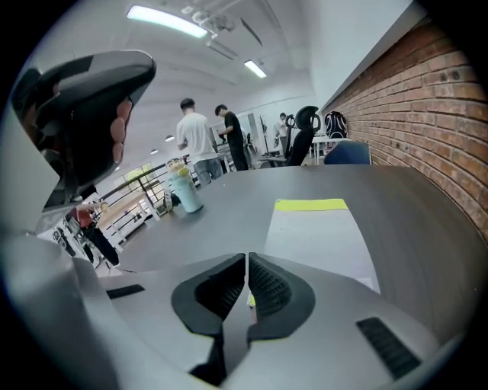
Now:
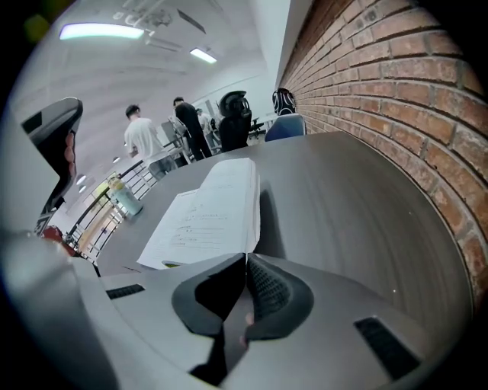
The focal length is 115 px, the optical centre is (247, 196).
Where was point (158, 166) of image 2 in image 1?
[206, 165]
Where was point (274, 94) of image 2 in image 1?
[328, 116]
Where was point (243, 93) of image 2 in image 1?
[315, 109]
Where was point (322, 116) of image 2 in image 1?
[386, 148]
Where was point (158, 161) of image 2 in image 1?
[206, 160]
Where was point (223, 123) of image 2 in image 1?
[298, 135]
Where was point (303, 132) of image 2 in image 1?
[369, 162]
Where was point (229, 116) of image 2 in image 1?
[304, 129]
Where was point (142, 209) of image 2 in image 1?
[202, 209]
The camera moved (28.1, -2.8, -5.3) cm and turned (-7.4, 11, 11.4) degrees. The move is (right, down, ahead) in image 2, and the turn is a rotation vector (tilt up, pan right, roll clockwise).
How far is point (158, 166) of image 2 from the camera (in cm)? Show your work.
In image 1: (206, 165)
Lens distortion: too large to triangulate
Estimated depth ≈ 134.3 cm
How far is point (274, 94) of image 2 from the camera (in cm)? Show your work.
In image 1: (328, 116)
Lens distortion: too large to triangulate
Estimated depth ≈ 142.2 cm
